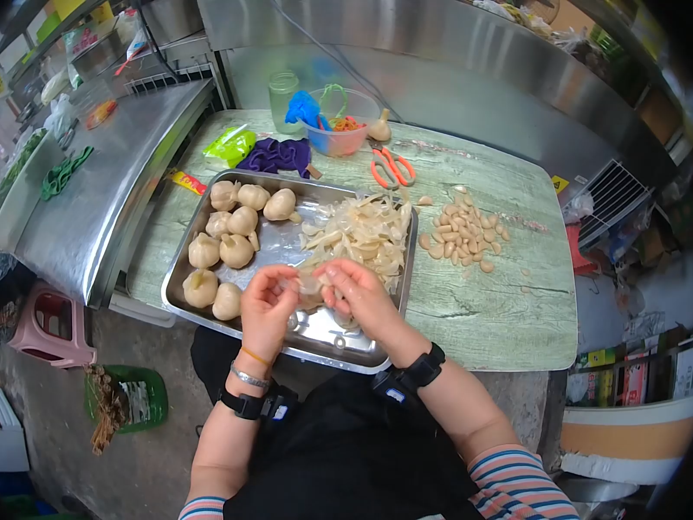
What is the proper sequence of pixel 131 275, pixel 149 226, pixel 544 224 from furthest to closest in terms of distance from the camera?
pixel 544 224 → pixel 149 226 → pixel 131 275

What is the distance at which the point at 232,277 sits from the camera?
1.407 feet

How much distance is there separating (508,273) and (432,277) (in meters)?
0.175

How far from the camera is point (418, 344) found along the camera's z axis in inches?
12.25

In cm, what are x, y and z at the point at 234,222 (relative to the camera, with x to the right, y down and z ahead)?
(-18.4, -6.3, 40.9)

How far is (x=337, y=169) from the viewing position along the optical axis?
527 millimetres

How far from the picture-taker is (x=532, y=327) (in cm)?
42.5

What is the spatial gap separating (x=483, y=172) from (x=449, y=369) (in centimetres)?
47.1

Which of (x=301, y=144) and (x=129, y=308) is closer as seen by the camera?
(x=301, y=144)

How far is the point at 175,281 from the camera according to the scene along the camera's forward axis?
1.253ft

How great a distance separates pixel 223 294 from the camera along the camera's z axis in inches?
14.75

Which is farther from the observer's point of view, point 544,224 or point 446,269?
point 544,224

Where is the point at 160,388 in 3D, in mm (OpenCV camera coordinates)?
(-692, 491, 733)

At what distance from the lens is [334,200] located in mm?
480

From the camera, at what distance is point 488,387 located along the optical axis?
86.5 centimetres

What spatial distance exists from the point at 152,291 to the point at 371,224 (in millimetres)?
422

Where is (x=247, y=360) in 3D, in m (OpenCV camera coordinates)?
(-0.122, 0.126, 0.299)

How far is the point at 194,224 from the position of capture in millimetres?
424

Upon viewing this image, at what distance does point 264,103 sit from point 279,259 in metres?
0.466

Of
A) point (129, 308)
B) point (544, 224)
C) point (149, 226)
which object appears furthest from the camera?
point (129, 308)

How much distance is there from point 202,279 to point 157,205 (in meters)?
0.271

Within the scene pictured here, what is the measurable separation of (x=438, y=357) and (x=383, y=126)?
0.465 meters
